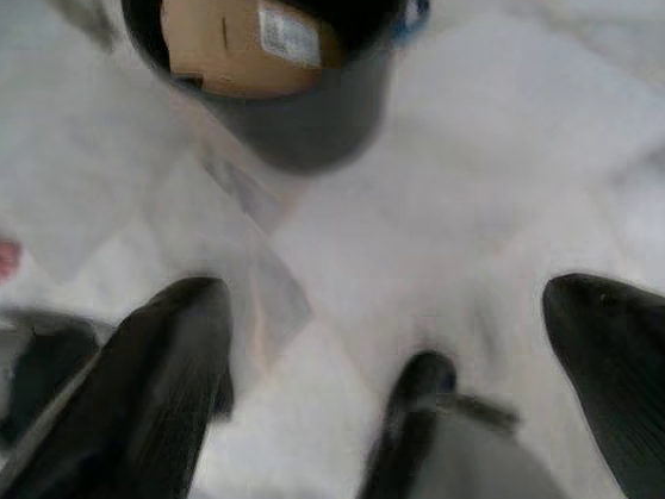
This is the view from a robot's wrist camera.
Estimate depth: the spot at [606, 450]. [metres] roughly 0.084 metres
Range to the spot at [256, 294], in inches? roughly 27.2 inches
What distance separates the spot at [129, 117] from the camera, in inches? roughly 30.9 inches
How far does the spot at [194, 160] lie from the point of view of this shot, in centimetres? roughly 74.3 centimetres
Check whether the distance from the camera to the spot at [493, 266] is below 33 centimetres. nope
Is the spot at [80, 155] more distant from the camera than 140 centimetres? nope
